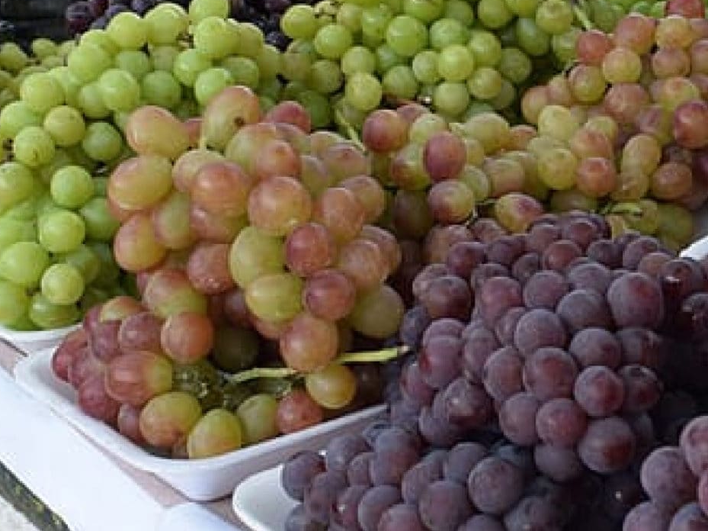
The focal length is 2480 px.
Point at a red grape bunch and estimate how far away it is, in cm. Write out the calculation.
Location: (233, 278)
Edge pixels: (163, 449), (304, 114)
Size in the image = sqrt((304 - 163)**2 + (449 - 114)**2) = 363 px
Real size ~ 13.1 cm
Distance = focal length * real size / size in the image = 2480 * 13.1 / 363 = 89.5 cm
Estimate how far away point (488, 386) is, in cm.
77.2
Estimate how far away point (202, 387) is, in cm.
89.1
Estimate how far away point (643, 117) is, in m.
1.032
